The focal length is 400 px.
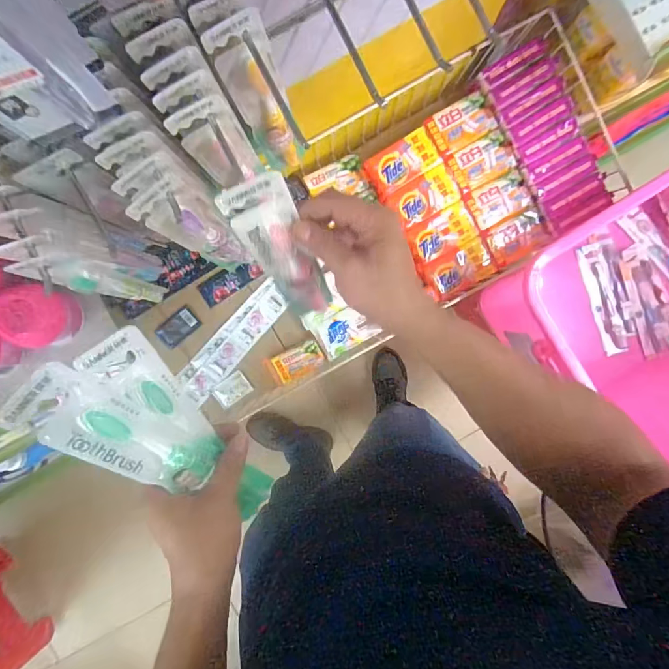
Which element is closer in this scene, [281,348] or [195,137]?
[195,137]

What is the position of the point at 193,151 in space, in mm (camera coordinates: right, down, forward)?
(-115, -150, 329)

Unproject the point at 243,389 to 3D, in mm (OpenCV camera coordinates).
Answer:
(-168, 102, 739)

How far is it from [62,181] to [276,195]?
0.571 feet

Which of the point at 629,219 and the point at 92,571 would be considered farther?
the point at 92,571

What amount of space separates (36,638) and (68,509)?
0.600m

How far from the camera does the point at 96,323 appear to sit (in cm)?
50.3

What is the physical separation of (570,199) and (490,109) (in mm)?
192

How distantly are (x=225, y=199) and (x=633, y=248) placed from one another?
0.881 metres

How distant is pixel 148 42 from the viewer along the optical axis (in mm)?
295

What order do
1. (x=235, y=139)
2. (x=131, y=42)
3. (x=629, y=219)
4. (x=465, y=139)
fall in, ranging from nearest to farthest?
1. (x=131, y=42)
2. (x=235, y=139)
3. (x=465, y=139)
4. (x=629, y=219)

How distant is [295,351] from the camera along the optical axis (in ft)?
2.379

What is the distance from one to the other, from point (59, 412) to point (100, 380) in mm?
30

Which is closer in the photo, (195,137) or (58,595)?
(195,137)

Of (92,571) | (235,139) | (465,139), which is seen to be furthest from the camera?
(92,571)

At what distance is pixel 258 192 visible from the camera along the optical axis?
0.268 meters

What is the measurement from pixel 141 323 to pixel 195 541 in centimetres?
48.3

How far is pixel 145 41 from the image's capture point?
294 mm

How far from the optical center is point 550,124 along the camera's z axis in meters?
0.630

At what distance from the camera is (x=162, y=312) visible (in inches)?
28.15

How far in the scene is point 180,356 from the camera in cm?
73.0

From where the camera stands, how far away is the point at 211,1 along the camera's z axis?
293mm

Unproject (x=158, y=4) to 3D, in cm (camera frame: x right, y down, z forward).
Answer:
(-12.6, -23.6, 28.7)
